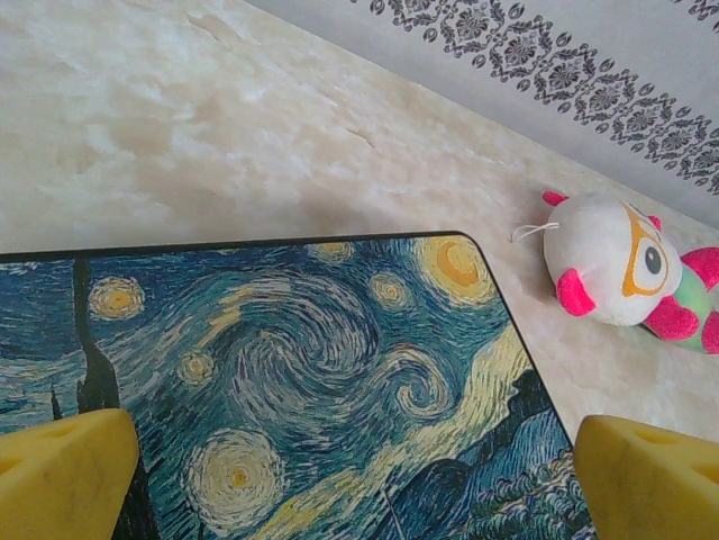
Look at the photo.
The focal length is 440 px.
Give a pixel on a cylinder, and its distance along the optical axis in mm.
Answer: I don't see the cylinder anywhere in the frame.
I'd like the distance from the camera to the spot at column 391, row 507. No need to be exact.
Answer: 160 millimeters from the camera.
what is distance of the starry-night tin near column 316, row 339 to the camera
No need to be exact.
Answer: Roughly 179 millimeters from the viewpoint.
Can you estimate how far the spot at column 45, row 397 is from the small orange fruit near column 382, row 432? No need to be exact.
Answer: I can't spot any small orange fruit.
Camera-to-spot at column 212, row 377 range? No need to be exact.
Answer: I'd say 155 millimeters.
